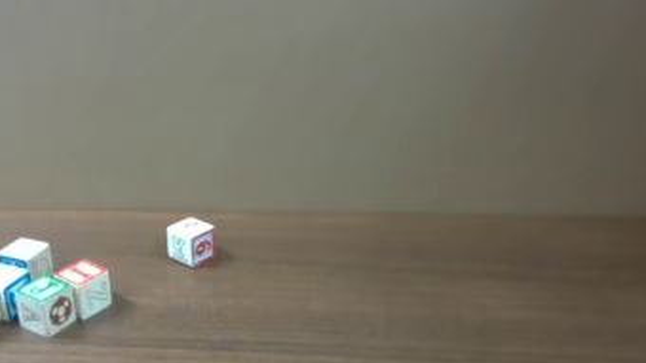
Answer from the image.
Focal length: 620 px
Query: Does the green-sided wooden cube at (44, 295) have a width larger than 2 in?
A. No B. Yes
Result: A
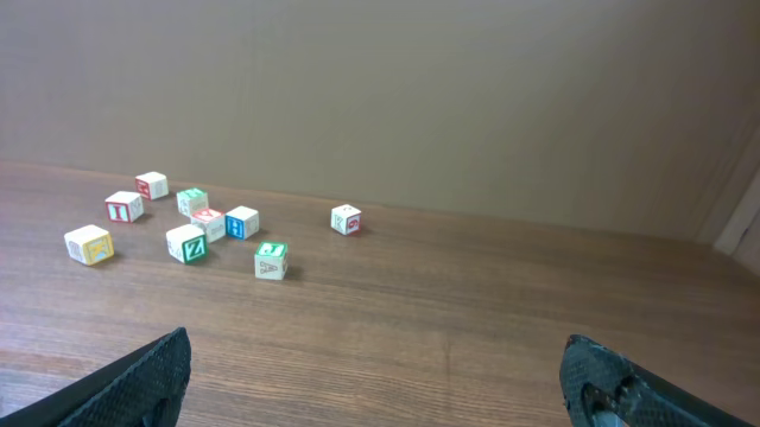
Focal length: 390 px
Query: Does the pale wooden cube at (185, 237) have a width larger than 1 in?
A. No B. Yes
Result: B
